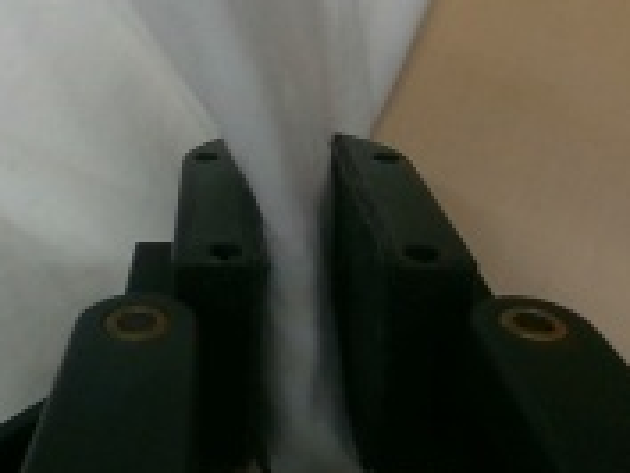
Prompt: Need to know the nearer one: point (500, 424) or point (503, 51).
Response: Should be point (500, 424).

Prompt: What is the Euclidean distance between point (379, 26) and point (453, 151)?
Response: Roughly 2.4 cm in a straight line.

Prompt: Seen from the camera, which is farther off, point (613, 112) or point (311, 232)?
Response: Point (613, 112) is the more distant one.

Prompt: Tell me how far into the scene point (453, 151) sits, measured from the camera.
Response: Somewhere near 11.3 cm.

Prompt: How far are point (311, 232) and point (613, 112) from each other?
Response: Somewhere around 5.6 cm.

